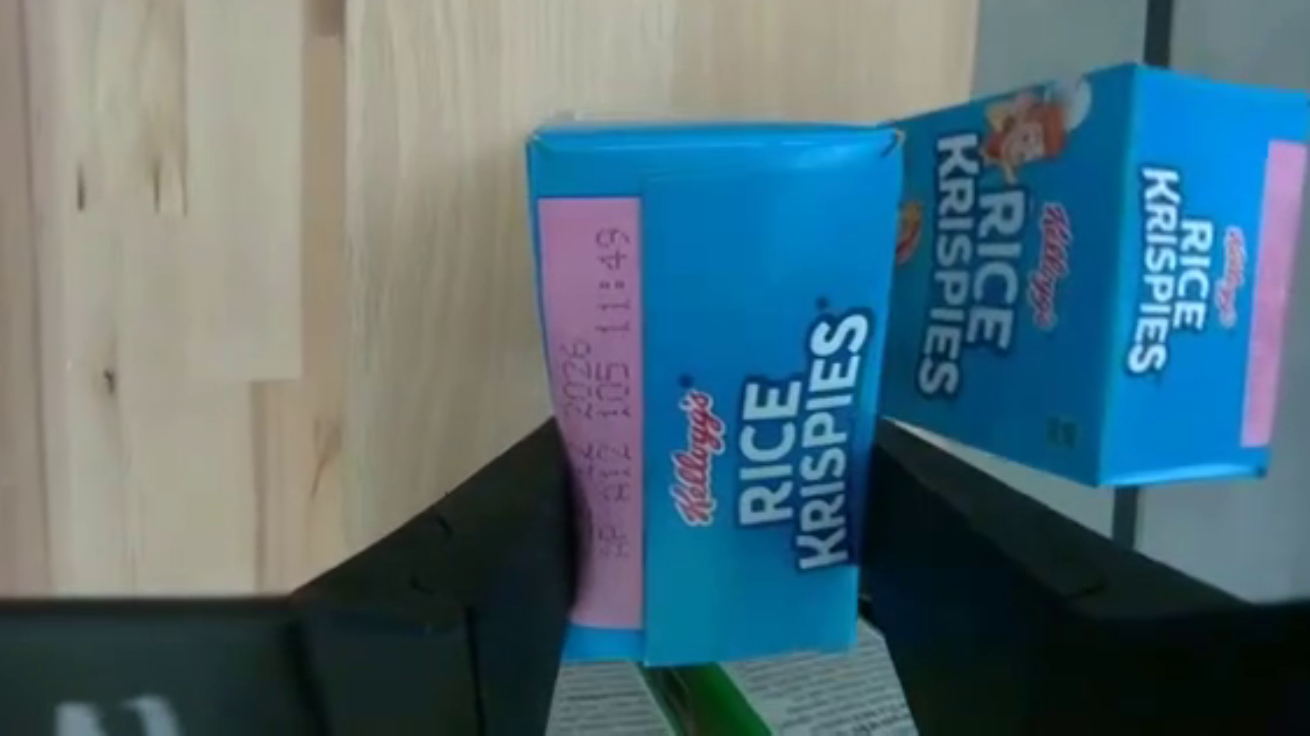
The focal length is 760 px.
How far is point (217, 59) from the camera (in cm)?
30.9
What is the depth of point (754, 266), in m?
0.085
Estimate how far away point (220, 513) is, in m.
0.327
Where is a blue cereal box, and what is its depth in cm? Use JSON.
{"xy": [1096, 213], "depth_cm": 12.8}
